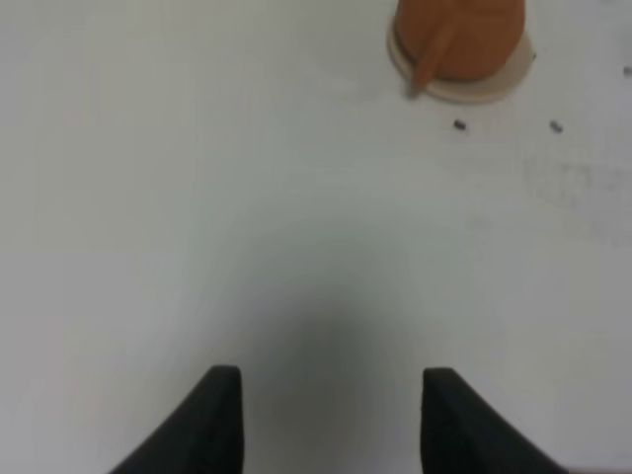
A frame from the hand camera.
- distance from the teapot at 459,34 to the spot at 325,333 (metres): 0.21
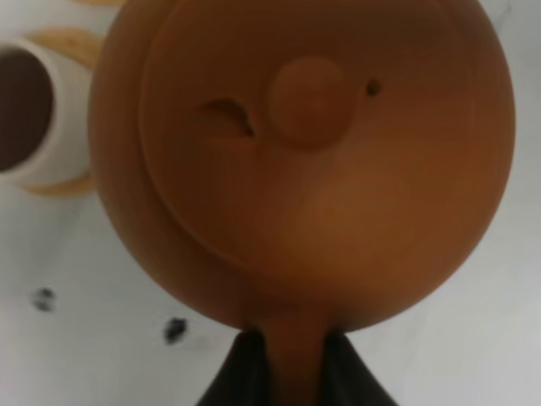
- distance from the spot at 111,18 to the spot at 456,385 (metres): 0.21
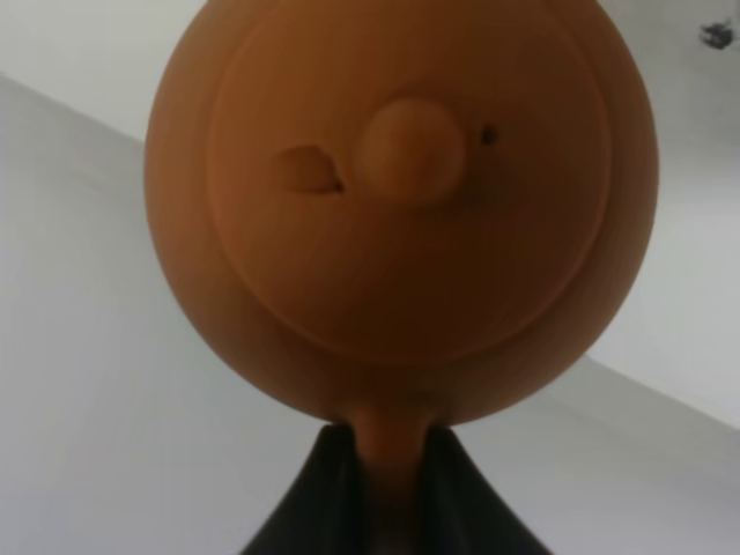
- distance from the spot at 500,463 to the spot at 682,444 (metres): 0.10
